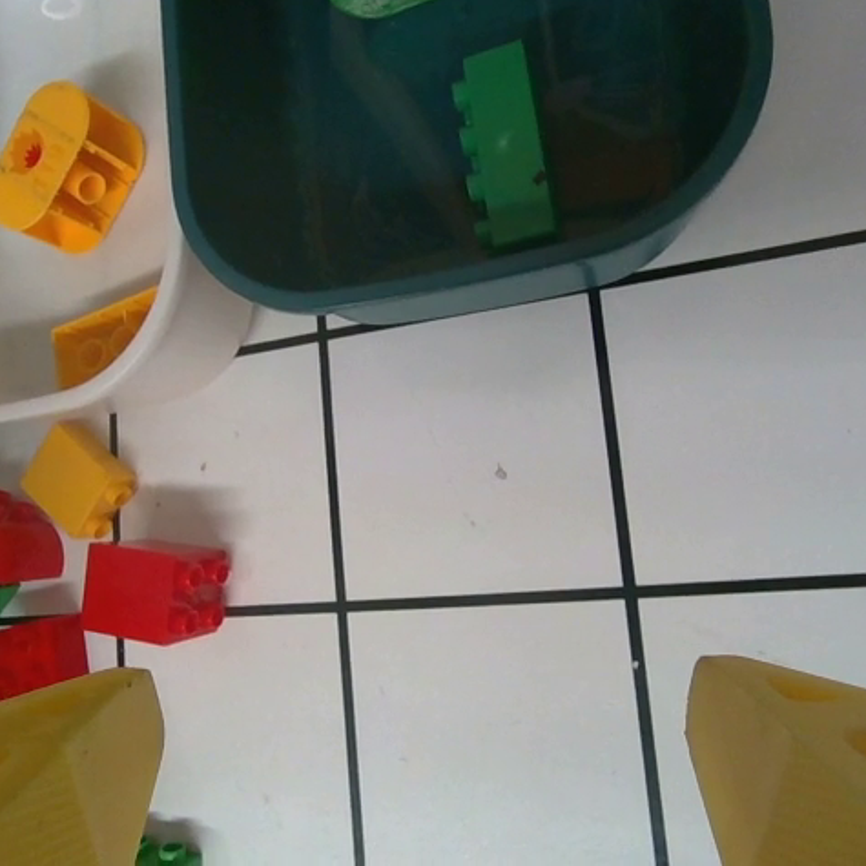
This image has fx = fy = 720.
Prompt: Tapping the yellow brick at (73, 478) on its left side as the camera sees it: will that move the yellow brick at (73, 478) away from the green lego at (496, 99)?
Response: no

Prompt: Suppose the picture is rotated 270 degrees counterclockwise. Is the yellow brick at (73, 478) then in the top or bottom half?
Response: top

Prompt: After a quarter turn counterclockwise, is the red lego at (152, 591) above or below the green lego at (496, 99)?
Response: below

